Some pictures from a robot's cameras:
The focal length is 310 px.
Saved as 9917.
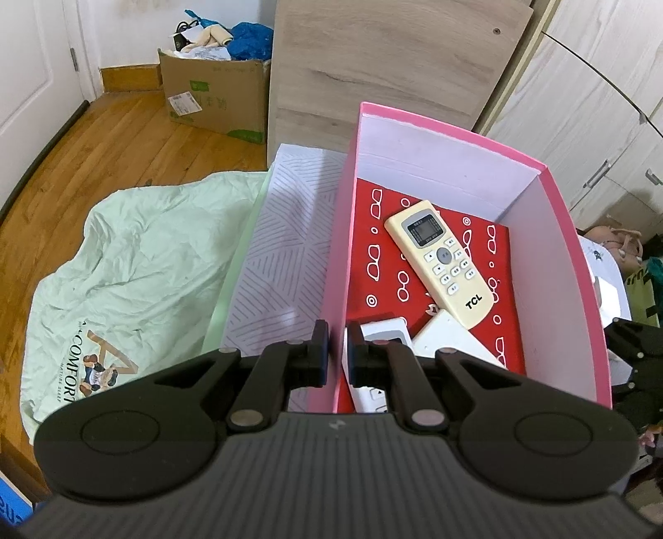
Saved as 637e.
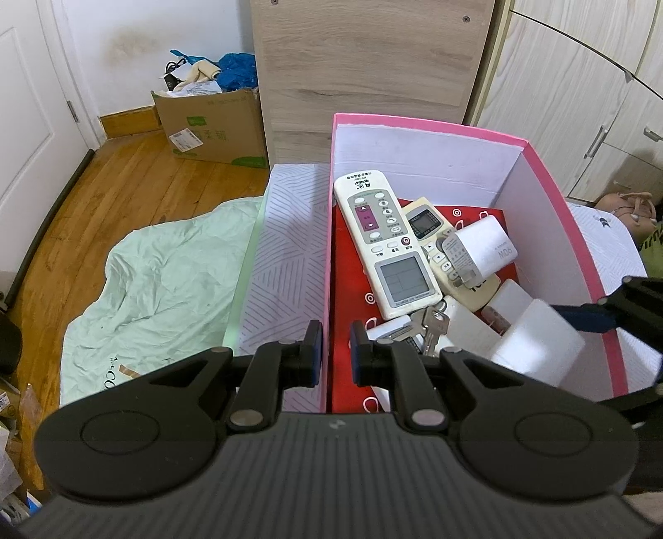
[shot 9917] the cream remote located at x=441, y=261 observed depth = 25.9 cm
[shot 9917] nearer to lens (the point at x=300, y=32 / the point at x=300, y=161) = the point at x=300, y=161
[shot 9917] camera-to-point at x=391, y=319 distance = 21.6 cm
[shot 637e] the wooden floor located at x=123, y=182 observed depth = 85.8 cm
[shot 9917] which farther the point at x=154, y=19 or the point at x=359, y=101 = the point at x=154, y=19
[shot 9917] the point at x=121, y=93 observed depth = 90.5 cm
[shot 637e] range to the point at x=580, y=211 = 35.8 cm
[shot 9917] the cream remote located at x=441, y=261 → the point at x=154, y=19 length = 116.4 cm
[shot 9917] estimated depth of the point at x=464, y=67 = 47.4 cm
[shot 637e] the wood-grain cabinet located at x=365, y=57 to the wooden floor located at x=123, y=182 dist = 86.5 cm
